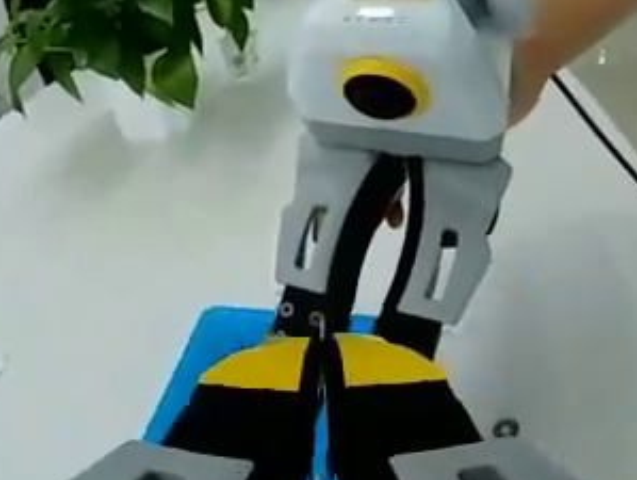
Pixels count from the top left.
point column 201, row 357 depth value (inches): 10.1
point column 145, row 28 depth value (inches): 17.5
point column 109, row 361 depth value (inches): 12.2
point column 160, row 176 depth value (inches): 20.5
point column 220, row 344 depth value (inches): 10.7
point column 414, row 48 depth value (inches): 4.4
